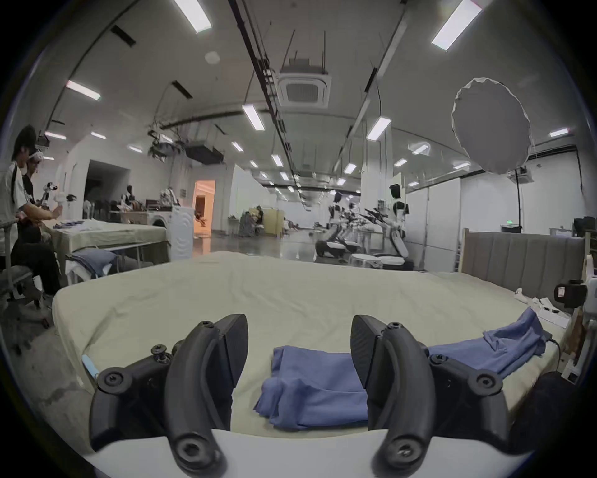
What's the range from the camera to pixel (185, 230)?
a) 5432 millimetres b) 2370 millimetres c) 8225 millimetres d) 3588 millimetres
b
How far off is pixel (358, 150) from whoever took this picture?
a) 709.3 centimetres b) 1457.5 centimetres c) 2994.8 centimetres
a
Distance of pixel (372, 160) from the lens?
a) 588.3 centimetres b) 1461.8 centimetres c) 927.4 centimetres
a
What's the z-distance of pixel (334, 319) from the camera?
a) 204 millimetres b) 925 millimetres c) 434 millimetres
c
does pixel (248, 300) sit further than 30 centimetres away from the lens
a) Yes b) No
a
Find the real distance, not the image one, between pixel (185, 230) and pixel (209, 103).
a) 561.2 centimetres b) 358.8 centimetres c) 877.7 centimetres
a
